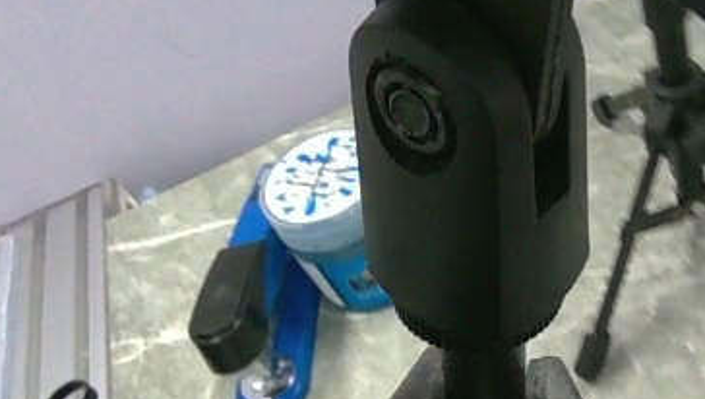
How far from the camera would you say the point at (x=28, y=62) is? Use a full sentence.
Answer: From the viewpoint of this photo, the point at (x=28, y=62) is 542 mm away.
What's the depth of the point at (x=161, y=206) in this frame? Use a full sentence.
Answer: Seen from the camera, the point at (x=161, y=206) lies at a depth of 570 mm.
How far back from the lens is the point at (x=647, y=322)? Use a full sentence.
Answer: The point at (x=647, y=322) is at a depth of 360 mm.
